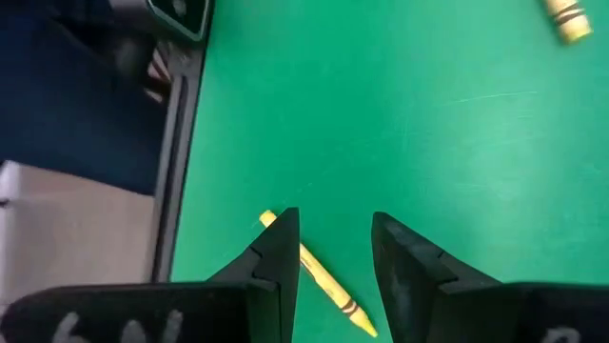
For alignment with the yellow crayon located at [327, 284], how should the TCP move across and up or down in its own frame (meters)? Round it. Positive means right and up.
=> [0.00, -0.06]
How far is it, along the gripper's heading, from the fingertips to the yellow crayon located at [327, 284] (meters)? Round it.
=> 0.04
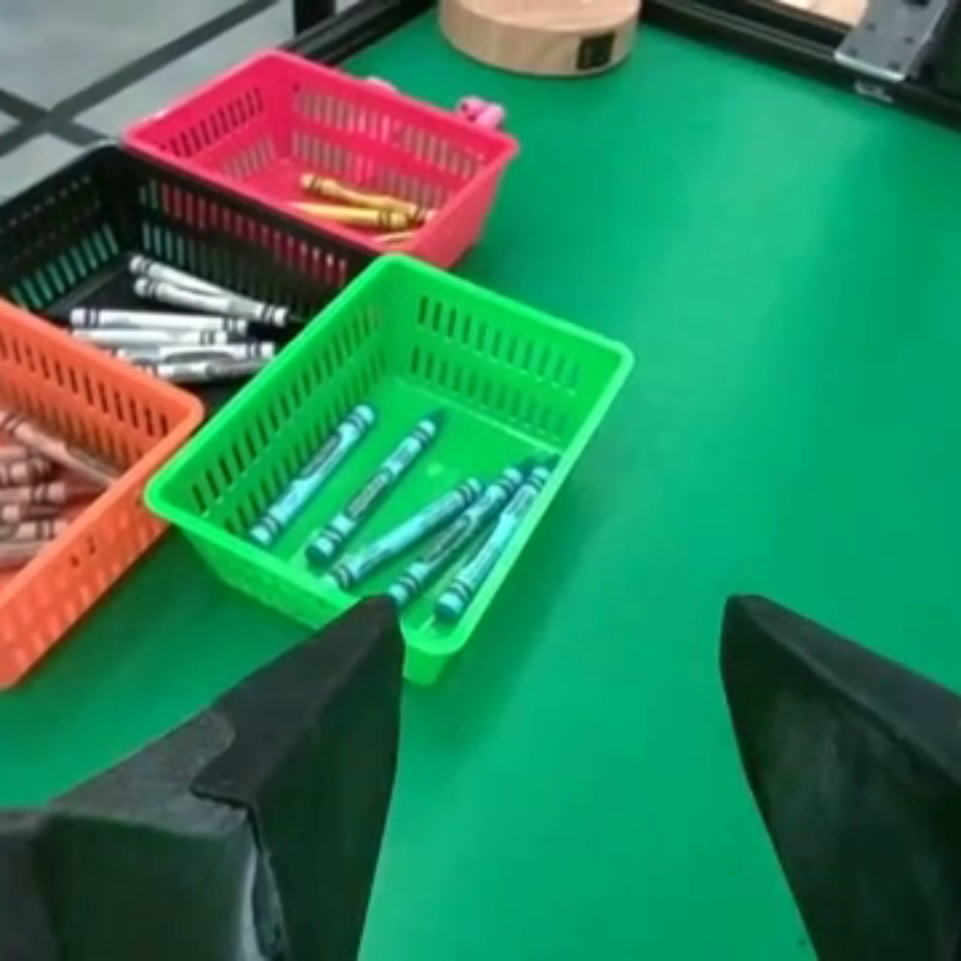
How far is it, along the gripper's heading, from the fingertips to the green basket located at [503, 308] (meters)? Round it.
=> 0.25
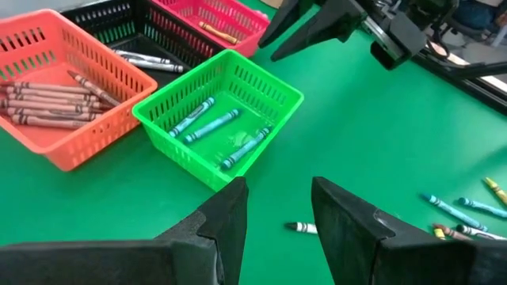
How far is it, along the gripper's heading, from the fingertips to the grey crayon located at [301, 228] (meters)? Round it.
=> 0.12
